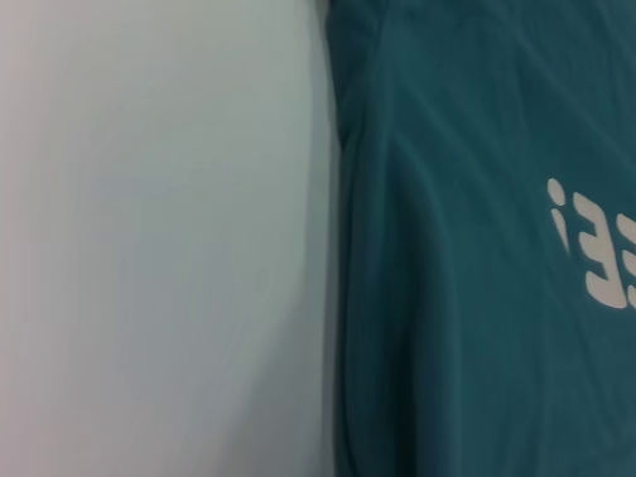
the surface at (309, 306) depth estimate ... 8.6 inches
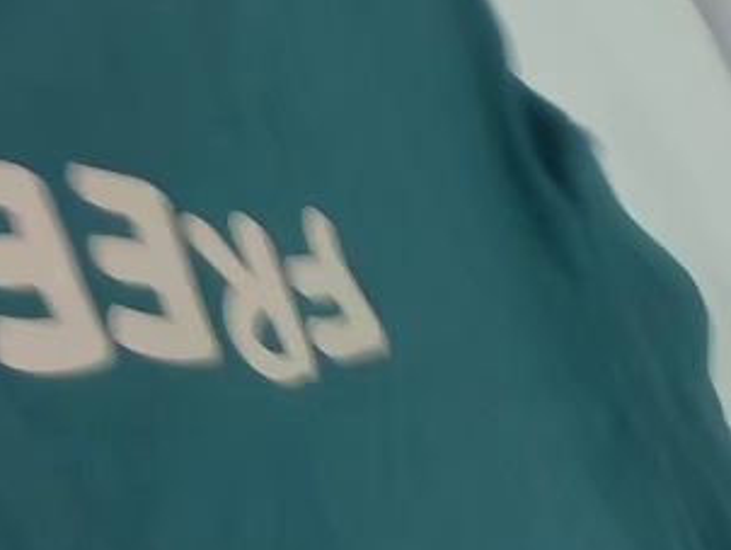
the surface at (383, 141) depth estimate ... 19.4 inches
